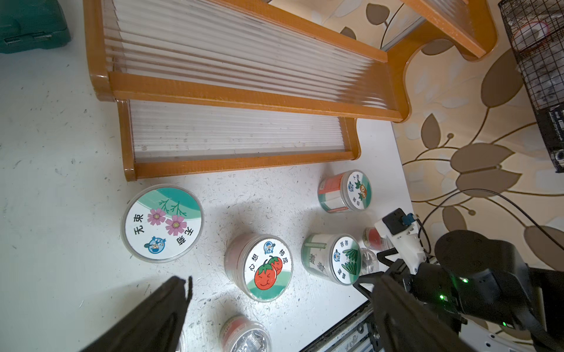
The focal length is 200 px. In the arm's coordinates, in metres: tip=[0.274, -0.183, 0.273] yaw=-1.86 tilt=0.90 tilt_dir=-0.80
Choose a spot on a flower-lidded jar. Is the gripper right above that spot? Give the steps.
Flower-lidded jar: at (161, 224)
Spot straight below the gripper: (193, 253)
Error right in the picture ≈ -0.050 m
Error up in the picture ≈ 0.035 m
Picture right, in the arm's axes = (cos(yaw), sin(yaw)) = (cos(-1.86), sin(-1.86)) = (-0.285, -0.958)
Picture up, in the arm's axes = (-sin(yaw), cos(yaw)) = (0.958, -0.285)
Move = error right · picture right + error up · picture up = -0.050 · (-0.285, -0.958) + 0.035 · (0.958, -0.285) = (0.048, 0.038) m
New position = tip + move = (0.274, -0.183) + (0.048, 0.038) = (0.322, -0.145) m
Distance to move = √(0.048² + 0.038²) = 0.061 m
Lined up (within 0.02 m)? 0.061 ≥ 0.02, so no
